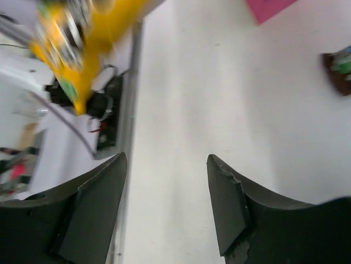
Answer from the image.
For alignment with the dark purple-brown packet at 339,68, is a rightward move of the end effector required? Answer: Yes
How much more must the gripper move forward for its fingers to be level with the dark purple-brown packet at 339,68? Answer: Around 4.6 in
